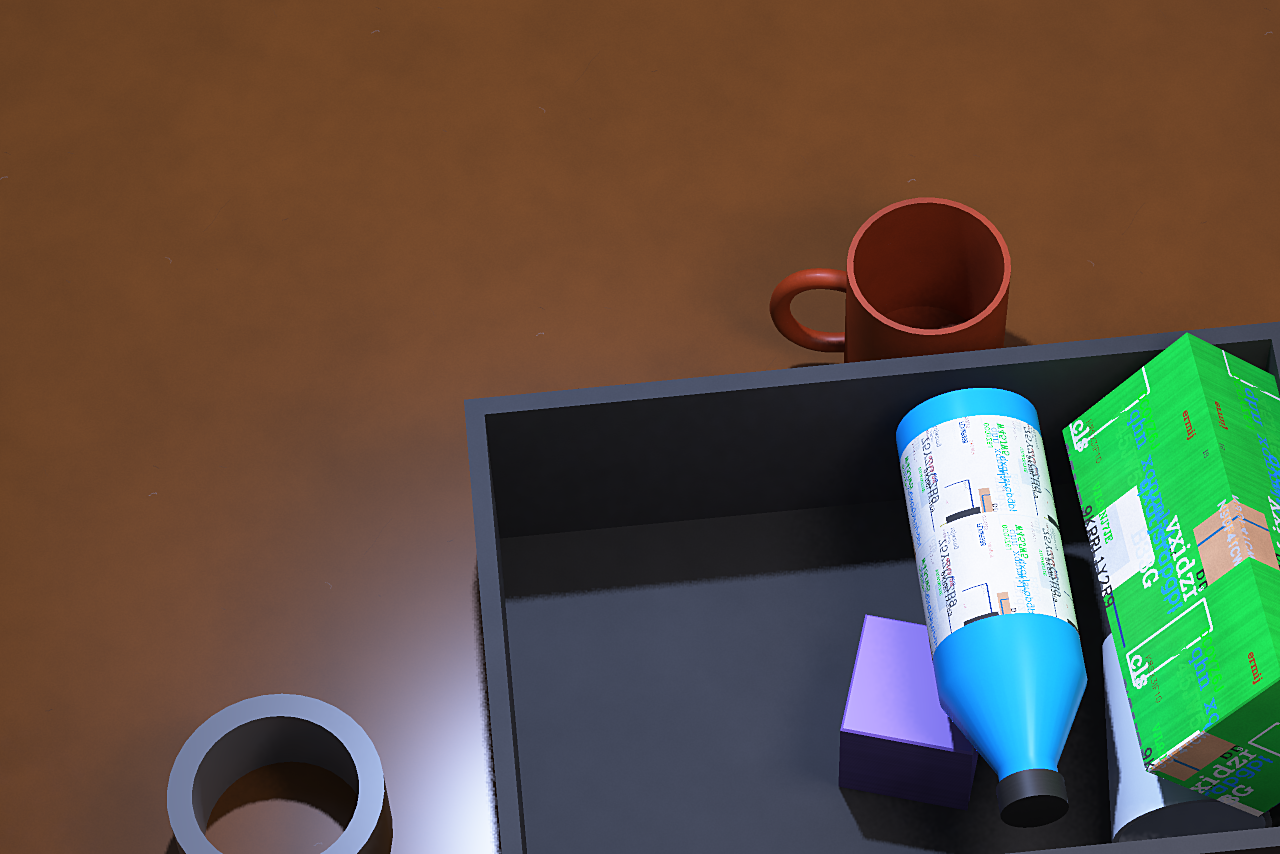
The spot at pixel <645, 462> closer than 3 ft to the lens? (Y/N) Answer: N
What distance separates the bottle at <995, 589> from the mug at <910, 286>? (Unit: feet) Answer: 0.8
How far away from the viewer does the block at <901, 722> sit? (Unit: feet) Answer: 5.8
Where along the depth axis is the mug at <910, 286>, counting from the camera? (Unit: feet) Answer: 6.4
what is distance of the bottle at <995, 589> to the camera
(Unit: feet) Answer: 5.7
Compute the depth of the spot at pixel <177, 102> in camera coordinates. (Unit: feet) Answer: 6.7
